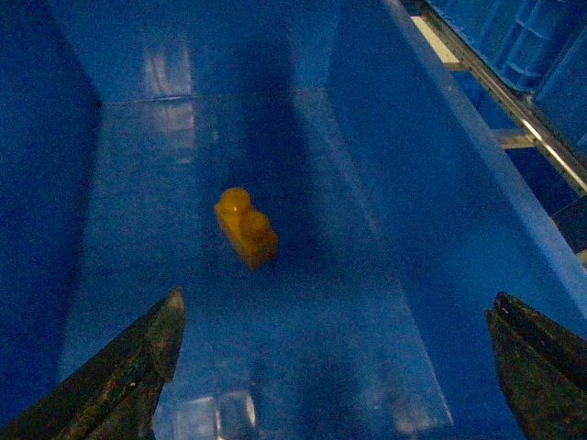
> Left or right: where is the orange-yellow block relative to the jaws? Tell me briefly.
Left, no doubt.
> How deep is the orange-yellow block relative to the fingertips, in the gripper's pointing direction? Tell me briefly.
Looks like 8.6 inches.
